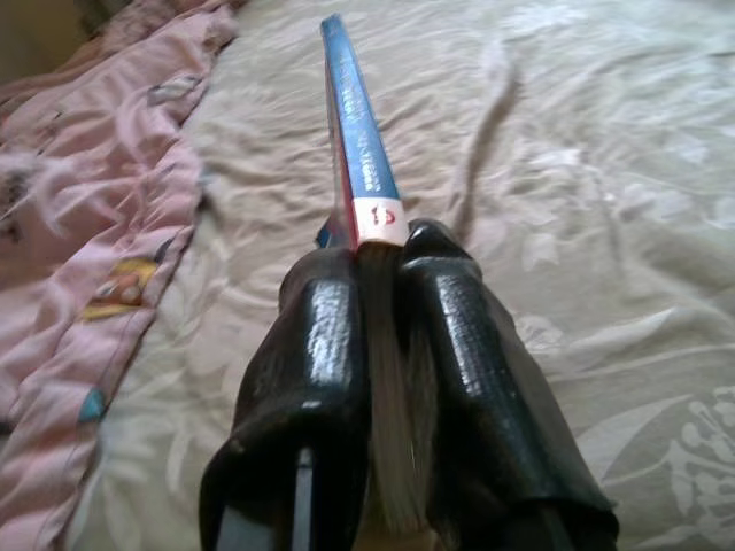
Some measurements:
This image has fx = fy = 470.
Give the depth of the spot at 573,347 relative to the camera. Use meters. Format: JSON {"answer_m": 0.225}
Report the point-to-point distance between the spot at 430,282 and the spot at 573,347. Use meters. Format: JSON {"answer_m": 0.184}
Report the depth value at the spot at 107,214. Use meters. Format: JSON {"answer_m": 0.397}
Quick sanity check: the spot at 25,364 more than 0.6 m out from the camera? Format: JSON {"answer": false}
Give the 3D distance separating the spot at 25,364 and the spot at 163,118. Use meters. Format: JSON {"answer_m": 0.313}
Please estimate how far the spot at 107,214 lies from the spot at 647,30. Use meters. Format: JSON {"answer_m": 0.526}
